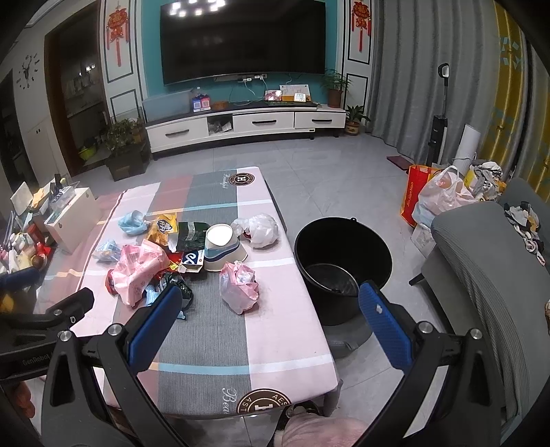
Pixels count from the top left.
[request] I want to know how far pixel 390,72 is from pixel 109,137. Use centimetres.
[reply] 316
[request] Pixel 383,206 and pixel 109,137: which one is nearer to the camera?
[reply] pixel 383,206
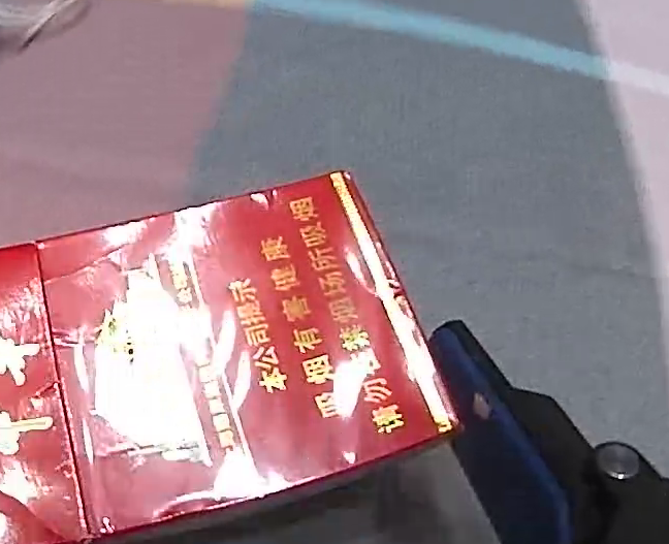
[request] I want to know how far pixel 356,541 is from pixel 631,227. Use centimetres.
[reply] 14
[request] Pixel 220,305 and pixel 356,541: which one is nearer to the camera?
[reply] pixel 220,305
